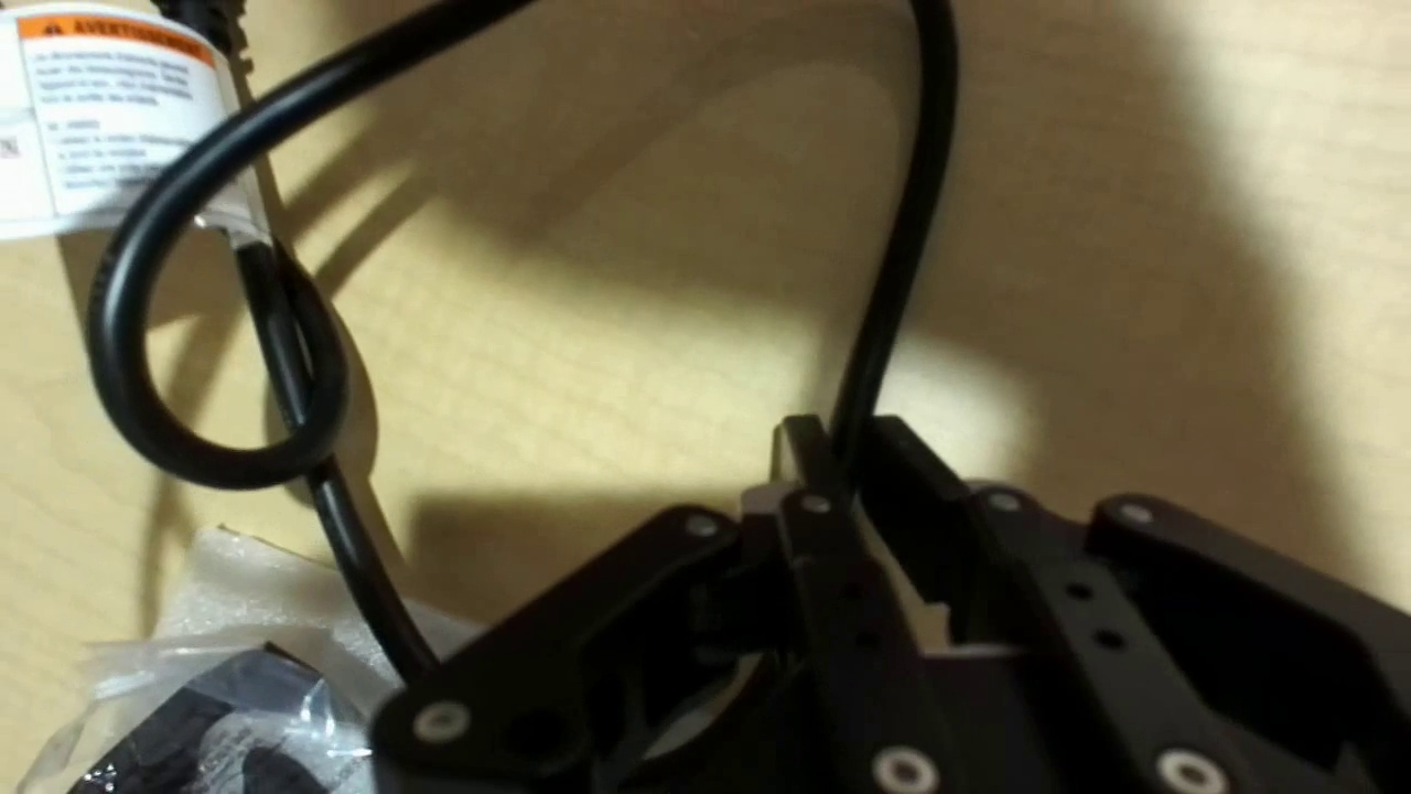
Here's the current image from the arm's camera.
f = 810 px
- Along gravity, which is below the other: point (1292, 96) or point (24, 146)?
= point (1292, 96)
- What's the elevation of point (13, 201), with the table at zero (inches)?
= 2.1
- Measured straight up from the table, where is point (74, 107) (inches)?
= 1.8
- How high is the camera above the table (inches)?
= 7.0
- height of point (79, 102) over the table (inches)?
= 1.8
